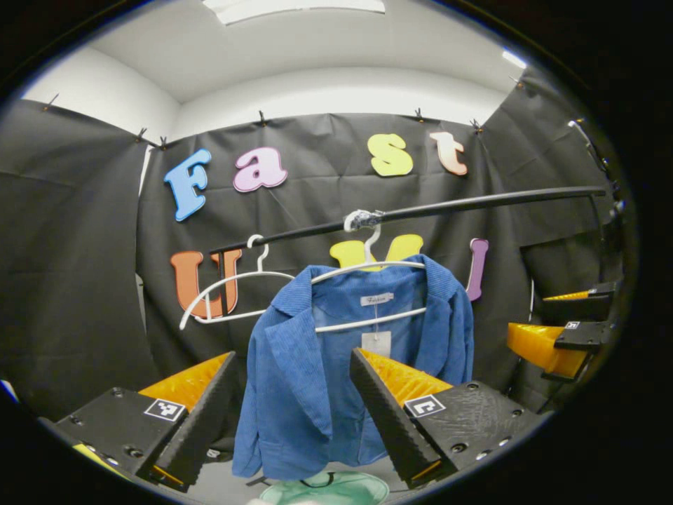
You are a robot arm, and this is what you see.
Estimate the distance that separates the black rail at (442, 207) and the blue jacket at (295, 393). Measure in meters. About 0.324 m apart.
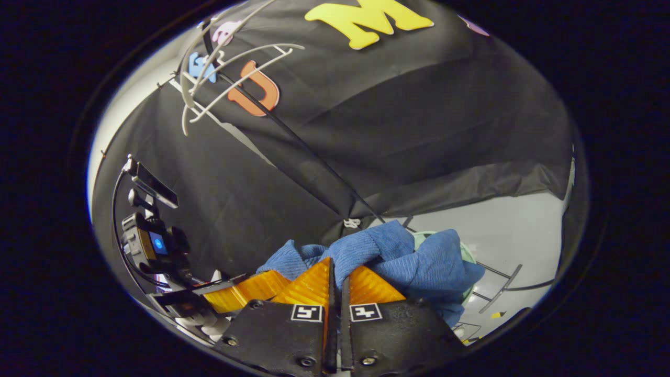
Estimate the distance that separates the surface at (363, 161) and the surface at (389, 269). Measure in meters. About 0.605 m apart.
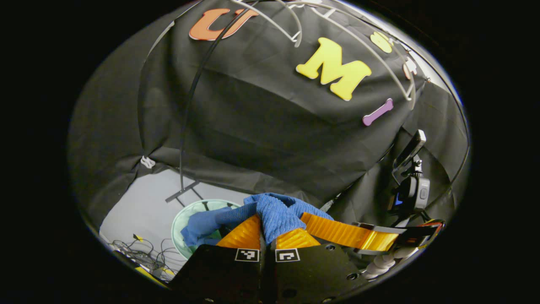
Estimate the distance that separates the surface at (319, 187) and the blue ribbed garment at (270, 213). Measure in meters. About 0.954 m apart.
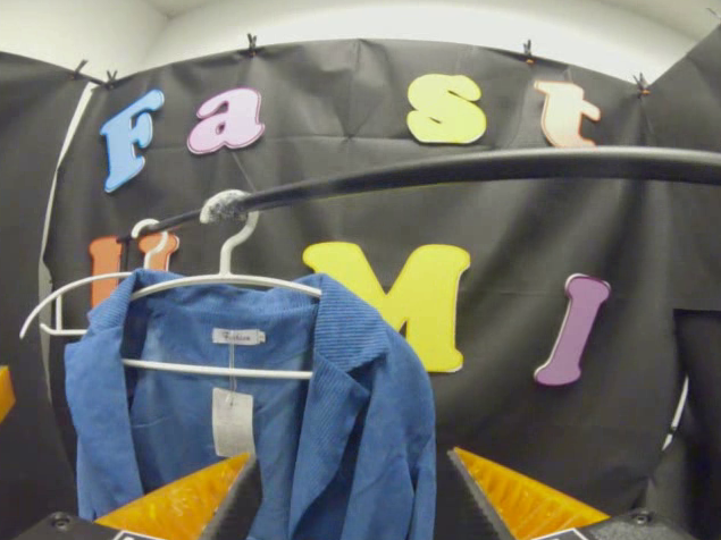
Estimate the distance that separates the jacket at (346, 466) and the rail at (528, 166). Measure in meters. About 0.330 m apart.
